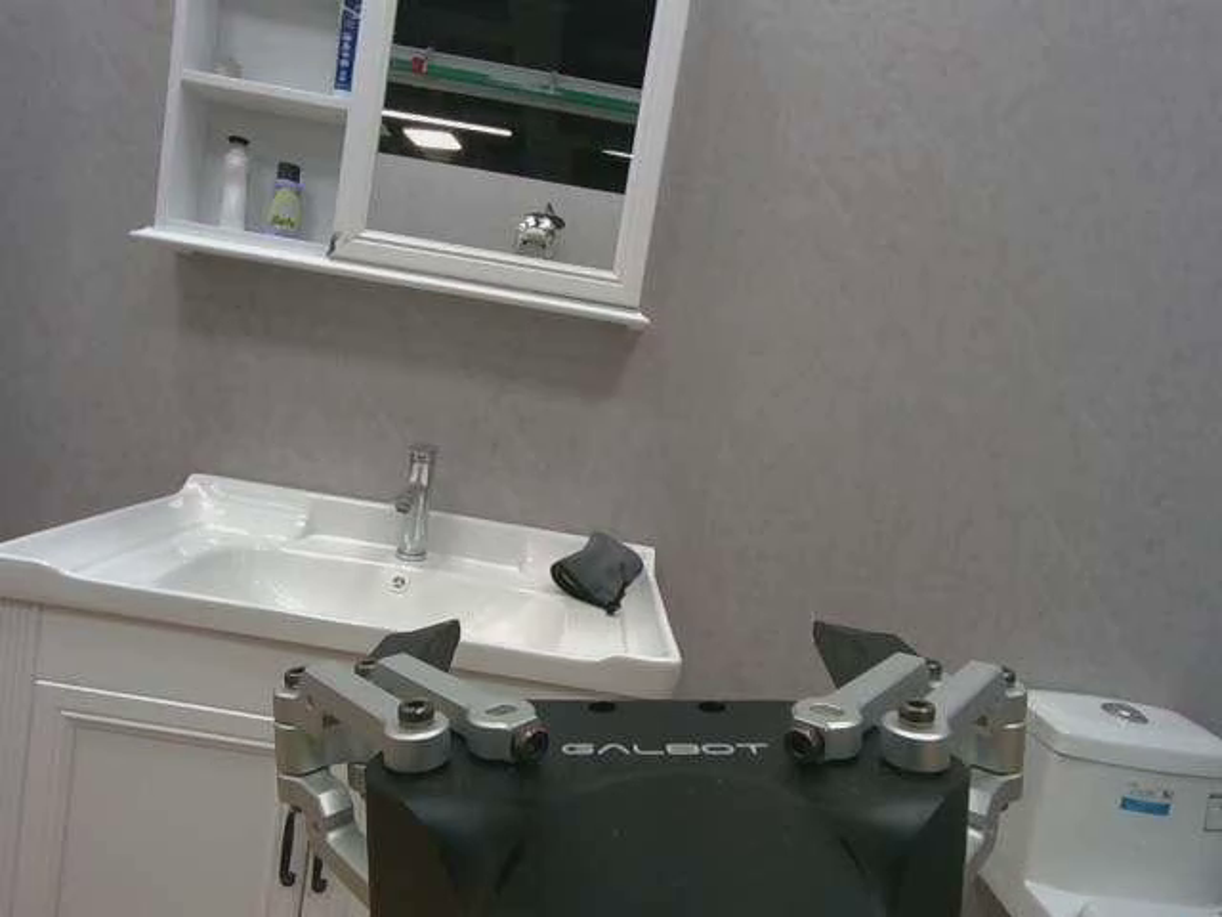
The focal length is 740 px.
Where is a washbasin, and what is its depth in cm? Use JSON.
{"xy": [230, 554], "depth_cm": 109.7}
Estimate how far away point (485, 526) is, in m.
1.190
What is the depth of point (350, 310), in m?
1.187
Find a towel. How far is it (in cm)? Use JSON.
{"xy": [600, 568], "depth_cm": 108.1}
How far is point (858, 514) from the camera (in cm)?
118.8
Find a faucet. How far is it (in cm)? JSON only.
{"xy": [417, 499], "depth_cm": 112.6}
